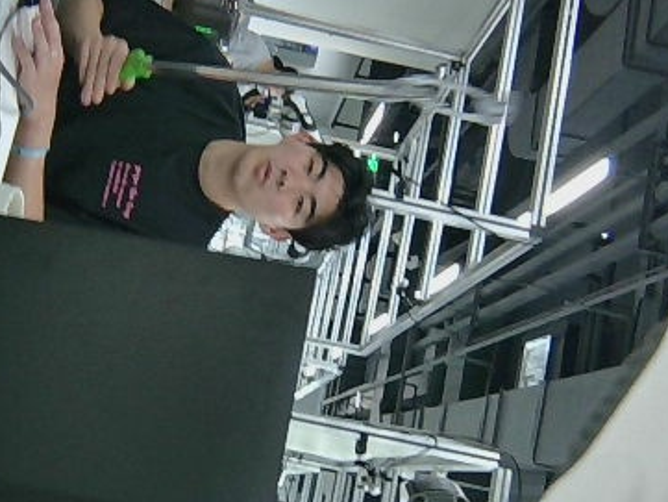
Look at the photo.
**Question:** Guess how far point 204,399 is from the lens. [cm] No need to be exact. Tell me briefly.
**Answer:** Around 64 cm.

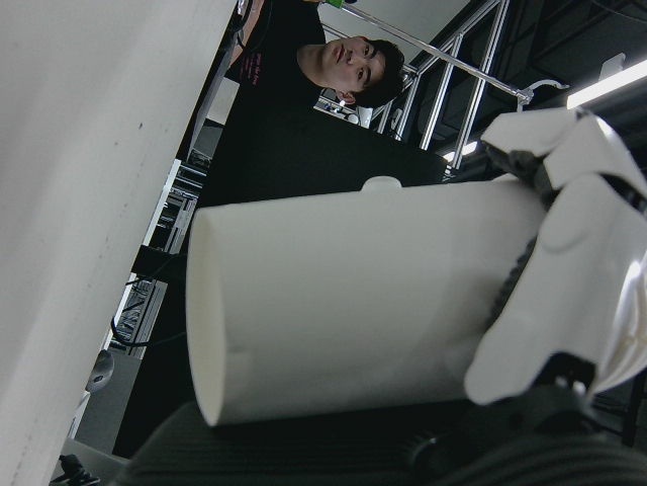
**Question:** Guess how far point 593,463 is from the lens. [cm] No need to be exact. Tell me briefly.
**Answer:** Around 7 cm.

